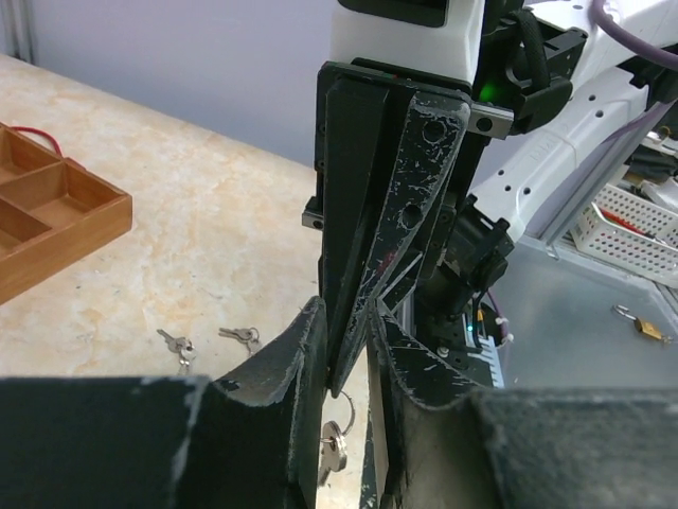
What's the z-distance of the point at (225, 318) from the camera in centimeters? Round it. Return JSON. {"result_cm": 43}
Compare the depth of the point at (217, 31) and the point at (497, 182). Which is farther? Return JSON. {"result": "point at (217, 31)"}
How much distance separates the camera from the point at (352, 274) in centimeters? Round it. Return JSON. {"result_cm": 17}
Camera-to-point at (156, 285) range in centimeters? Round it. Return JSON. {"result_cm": 43}
